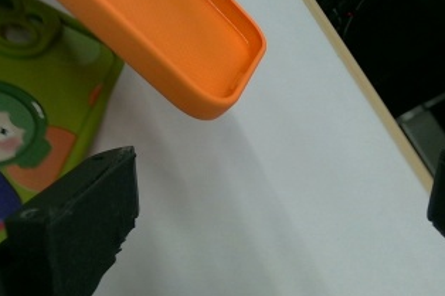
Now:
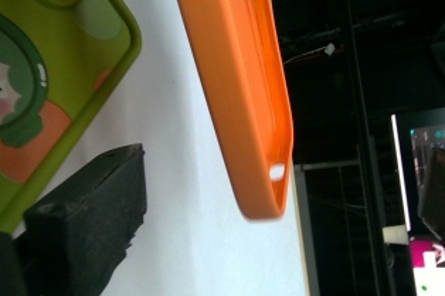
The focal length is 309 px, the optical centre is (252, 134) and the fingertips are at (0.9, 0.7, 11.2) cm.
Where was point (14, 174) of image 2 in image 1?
[38, 187]
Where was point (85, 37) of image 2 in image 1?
[70, 68]
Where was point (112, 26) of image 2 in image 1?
[93, 50]
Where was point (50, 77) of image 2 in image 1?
[45, 108]
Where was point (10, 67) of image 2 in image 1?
[9, 112]
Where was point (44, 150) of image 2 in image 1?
[58, 164]
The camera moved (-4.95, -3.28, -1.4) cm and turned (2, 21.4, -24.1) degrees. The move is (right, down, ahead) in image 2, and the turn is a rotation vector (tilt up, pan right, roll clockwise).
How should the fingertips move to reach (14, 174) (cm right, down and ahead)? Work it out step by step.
Match in image 1: (38, 187)
Lens distortion: small
With the camera's turn undone = (38, 187) rotated by (-2, -21.4, 24.1) degrees = (-214, 57)
Shift in x = -214 − 14 = -228 px
Pixels from centre = -214 − 252 = -466 px
Depth = (focal length × move right − pixels from centre × move ahead) / shift = (309 × (-4.95) − (-466) × (-1.4)) / (-228) = (-1529.55 − 652.4) / (-228) = -2181.95 / (-228) = 9.6 cm
Right of the camera = (x − centre x) × depth / focal length = (14 − 252) × 9.6 / 309 = -7.4 cm
Down from the camera = (y − centre y) × depth / focal length = (174 − 134) × 9.6 / 309 = 1.2 cm
From the fingertips = (right, down, depth) − fingertips = (-7.4, 1.2, 9.6) − (0.9, 0.7, 11.2) = (-8.3, 0.5, -1.6) cm
Between the fingers? no
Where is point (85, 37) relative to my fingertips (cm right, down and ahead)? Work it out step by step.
Match in image 1: (70, 68)
Lens distortion: small
With the camera's turn undone = (70, 68) rotated by (-2, -21.4, 24.1) degrees = (-67, -62)
Shift in x = -67 − 85 = -152 px
Pixels from centre = -67 − 252 = -319 px
Depth = (focal length × move right − pixels from centre × move ahead) / shift = (309 × (-4.95) − (-319) × (-1.4)) / (-152) = (-1529.55 − 446.6) / (-152) = -1976.15 / (-152) = 13.0 cm
Right of the camera = (x − centre x) × depth / focal length = (85 − 252) × 13.0 / 309 = -7.0 cm
Down from the camera = (y − centre y) × depth / focal length = (37 − 134) × 13.0 / 309 = -4.1 cm
From the fingertips = (right, down, depth) − fingertips = (-7.0, -4.1, 13.0) − (0.9, 0.7, 11.2) = (-7.9, -4.8, 1.8) cm
Between the fingers? no
